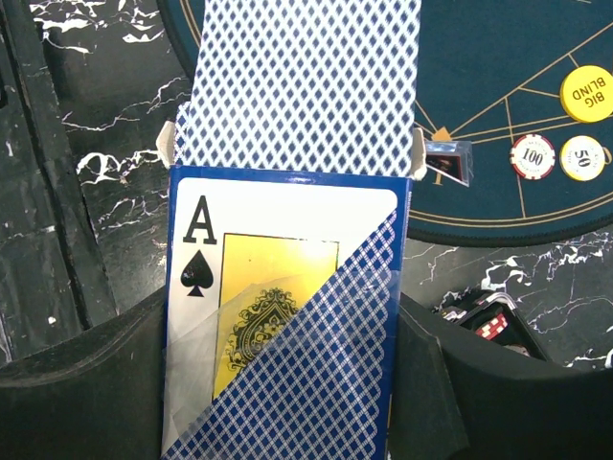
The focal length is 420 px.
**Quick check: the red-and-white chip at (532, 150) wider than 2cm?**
Yes

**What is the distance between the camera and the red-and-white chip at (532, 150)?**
About 36cm

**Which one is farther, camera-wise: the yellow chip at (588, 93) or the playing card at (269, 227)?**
The yellow chip

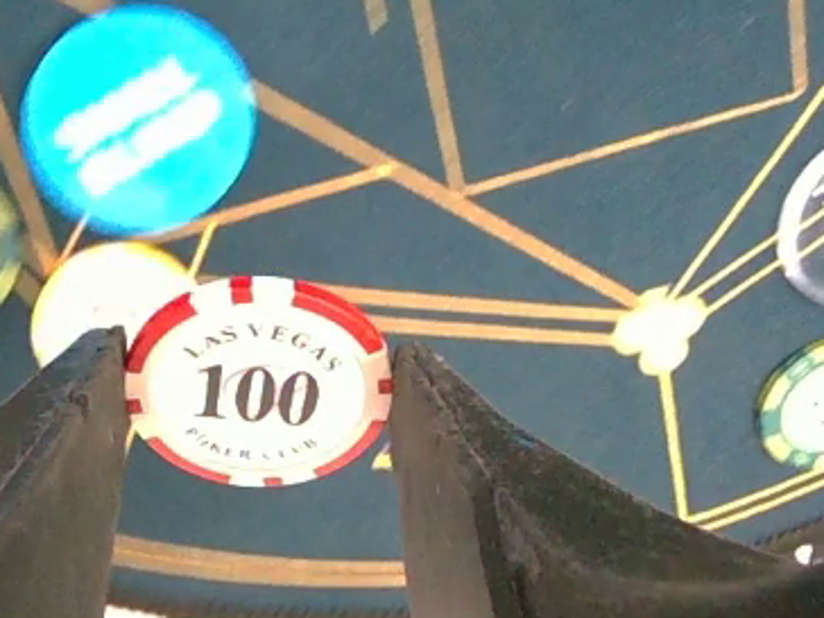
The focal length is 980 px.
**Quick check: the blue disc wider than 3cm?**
Yes

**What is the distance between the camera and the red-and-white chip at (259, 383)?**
About 14cm

